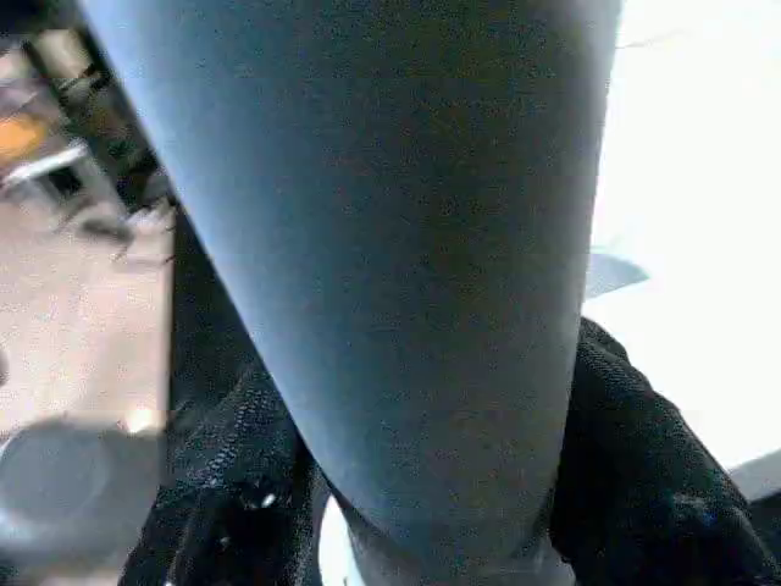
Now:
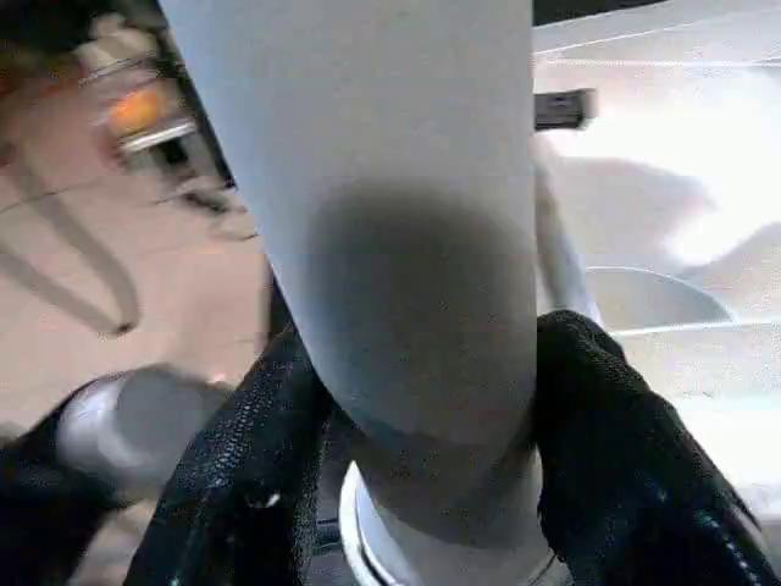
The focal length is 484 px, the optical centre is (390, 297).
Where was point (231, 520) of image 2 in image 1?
on the gripper
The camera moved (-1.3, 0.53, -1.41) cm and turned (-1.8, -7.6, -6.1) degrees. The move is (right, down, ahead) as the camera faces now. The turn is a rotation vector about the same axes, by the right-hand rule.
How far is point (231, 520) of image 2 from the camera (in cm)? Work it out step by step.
In image 1: it moves with the camera, so can't triangulate
Depth ≈ 6.2 cm
